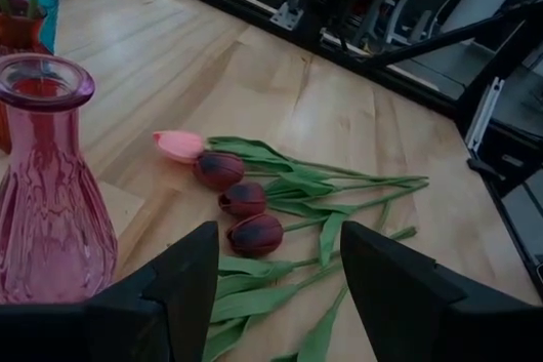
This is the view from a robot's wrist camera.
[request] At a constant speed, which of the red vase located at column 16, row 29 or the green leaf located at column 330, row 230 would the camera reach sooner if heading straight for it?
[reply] The red vase
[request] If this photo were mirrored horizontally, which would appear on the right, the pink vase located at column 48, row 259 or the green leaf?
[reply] The pink vase
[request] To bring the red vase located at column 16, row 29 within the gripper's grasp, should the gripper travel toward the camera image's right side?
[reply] No
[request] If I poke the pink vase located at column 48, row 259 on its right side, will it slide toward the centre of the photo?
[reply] No
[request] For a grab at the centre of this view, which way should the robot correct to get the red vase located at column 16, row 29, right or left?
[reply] Left
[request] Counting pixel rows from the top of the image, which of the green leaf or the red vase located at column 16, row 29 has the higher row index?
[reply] The green leaf
